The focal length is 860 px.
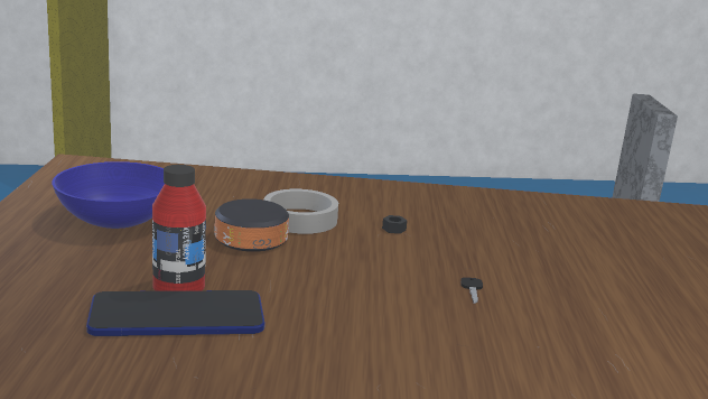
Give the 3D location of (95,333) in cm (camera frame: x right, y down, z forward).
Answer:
(-23.0, 11.9, 75.4)

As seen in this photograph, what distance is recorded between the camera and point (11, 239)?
3.089 ft

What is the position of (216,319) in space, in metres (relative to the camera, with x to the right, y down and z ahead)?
(-0.127, 0.111, 0.787)

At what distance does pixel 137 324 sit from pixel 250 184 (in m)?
0.43

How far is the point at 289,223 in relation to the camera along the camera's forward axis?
40.13 inches

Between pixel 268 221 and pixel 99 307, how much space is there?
9.09 inches

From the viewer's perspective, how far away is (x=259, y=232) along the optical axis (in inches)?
37.42

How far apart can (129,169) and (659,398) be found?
670mm

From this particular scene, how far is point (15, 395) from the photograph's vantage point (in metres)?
0.66

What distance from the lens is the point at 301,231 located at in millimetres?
1022

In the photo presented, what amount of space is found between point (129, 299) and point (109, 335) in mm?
59

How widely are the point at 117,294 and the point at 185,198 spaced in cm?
11.4

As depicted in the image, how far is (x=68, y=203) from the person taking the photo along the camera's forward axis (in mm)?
955

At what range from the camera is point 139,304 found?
2.636 ft

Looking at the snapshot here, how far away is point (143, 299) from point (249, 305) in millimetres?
101

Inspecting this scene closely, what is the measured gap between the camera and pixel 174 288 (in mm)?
838

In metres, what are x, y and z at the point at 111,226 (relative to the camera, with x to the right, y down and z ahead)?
(-0.279, 0.032, 0.979)

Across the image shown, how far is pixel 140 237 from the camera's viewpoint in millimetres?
975
